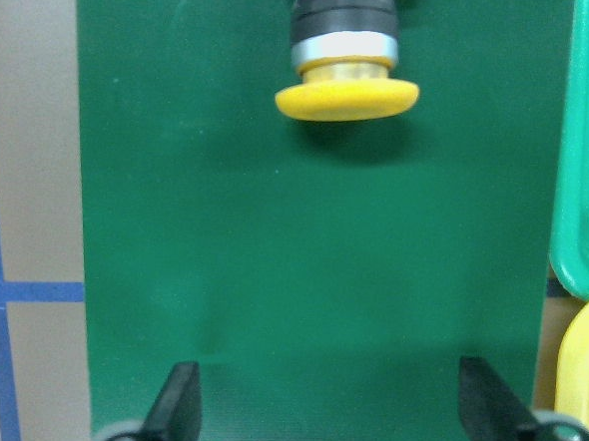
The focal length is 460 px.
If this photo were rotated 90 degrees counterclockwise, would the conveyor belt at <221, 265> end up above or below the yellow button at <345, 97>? Below
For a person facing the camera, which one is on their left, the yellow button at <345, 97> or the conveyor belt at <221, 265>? The yellow button
